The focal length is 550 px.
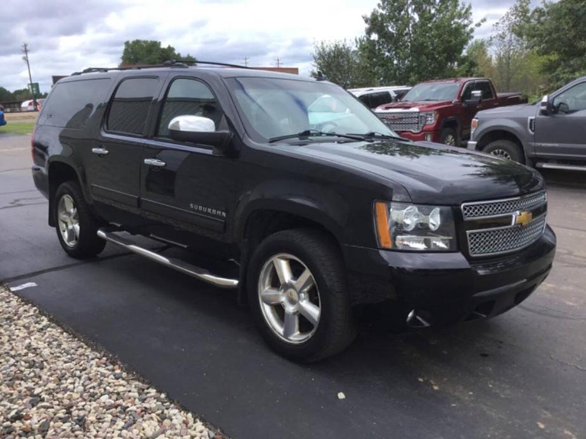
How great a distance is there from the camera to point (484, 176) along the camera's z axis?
3277 millimetres

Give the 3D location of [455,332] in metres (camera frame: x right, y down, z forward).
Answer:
(1.19, 0.83, 4.00)

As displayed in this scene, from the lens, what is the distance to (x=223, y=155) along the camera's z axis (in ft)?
12.6

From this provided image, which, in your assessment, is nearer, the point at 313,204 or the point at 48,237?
the point at 313,204

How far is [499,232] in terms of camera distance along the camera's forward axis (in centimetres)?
317

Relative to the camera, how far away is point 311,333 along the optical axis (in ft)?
11.0

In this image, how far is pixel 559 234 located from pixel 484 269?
13.9 ft

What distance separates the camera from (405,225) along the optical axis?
9.71ft

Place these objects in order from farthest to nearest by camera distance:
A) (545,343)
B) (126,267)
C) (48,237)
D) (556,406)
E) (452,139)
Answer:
(452,139), (48,237), (126,267), (545,343), (556,406)

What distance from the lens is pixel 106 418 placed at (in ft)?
9.61

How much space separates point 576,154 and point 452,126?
352 cm

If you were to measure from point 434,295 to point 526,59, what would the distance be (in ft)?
117

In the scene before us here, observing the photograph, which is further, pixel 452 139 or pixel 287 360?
pixel 452 139

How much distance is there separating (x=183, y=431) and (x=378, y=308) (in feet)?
4.02

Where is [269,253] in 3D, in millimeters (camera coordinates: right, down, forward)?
(-150, 220, 3494)

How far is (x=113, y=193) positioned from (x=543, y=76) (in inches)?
847

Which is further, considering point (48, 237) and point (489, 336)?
point (48, 237)

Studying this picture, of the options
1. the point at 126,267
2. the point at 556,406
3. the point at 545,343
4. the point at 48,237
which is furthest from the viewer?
the point at 48,237

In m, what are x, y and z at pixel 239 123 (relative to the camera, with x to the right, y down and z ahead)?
(-0.38, -0.68, 3.85)

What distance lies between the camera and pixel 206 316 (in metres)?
4.33

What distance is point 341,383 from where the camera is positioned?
10.9 ft

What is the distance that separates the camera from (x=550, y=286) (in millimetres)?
4902

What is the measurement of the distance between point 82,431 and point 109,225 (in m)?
2.99
